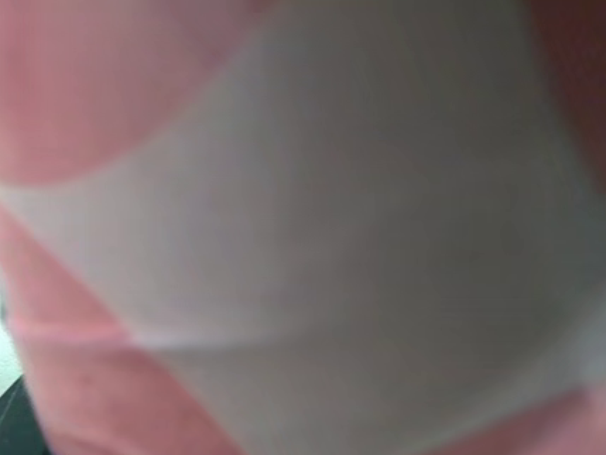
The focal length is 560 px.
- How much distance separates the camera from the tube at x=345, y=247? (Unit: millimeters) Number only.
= 79
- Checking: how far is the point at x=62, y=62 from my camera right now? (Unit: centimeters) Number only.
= 8.8
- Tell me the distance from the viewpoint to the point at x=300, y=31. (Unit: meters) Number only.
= 0.084
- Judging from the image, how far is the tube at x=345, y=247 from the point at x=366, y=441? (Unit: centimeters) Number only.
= 2.8
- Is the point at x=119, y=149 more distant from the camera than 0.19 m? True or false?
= false
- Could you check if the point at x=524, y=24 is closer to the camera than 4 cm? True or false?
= false
